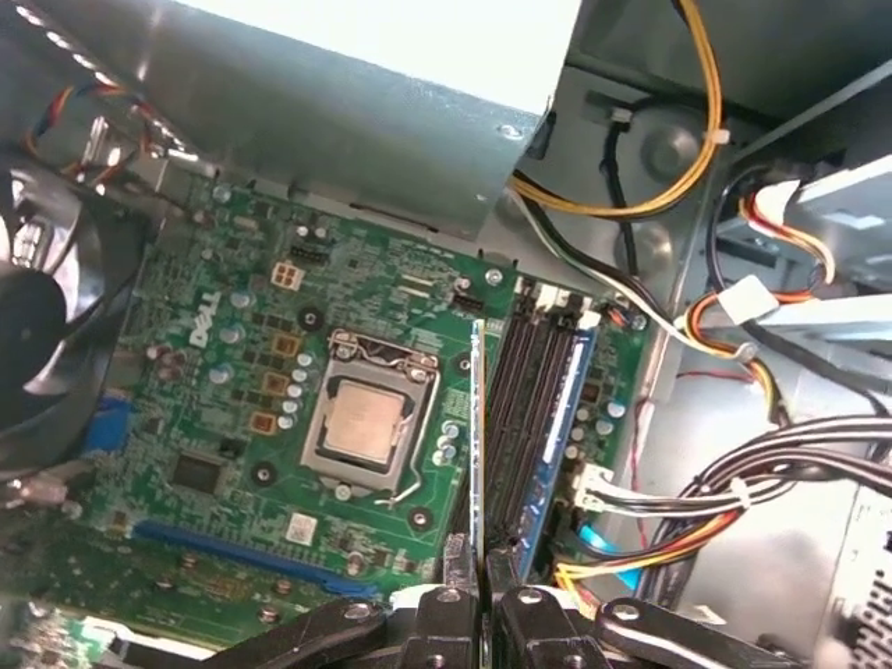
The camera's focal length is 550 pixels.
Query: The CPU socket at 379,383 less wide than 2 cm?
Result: Nope.
